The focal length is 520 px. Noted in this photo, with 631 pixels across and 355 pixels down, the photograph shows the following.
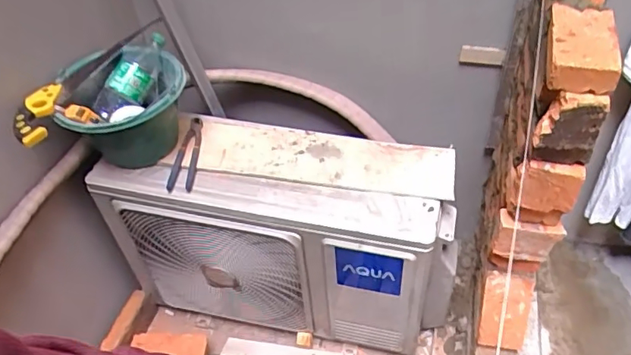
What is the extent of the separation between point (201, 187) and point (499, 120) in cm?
74.9

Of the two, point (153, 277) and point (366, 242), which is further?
point (153, 277)

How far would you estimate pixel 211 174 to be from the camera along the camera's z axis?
3.778 ft

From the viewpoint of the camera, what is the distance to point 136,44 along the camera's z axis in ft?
3.82

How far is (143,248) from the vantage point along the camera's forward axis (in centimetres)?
129.2

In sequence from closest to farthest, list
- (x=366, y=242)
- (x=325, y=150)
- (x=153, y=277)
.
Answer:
1. (x=366, y=242)
2. (x=325, y=150)
3. (x=153, y=277)

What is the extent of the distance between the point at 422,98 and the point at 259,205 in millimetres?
592

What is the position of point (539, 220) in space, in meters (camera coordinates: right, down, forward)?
(0.434, 0.083, 0.966)

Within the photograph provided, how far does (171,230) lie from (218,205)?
15.5 centimetres

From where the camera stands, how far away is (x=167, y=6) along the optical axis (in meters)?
1.08

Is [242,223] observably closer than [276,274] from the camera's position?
Yes

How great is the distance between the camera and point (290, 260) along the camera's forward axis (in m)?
1.18

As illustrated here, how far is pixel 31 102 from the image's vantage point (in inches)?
38.81

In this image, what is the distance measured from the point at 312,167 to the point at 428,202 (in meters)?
0.27

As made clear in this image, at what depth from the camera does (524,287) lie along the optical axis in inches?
41.96

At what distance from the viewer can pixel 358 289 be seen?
3.981ft

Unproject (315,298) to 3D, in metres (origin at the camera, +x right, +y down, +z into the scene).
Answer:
(0.003, 0.302, 1.287)

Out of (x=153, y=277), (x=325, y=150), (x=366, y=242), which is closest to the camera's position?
(x=366, y=242)

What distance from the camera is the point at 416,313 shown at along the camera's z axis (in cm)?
123.9

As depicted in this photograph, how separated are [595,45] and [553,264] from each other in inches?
36.67

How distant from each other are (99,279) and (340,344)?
2.103 feet

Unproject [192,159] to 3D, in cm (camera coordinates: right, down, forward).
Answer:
(-26.9, -3.9, 116.6)

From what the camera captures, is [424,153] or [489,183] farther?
[489,183]
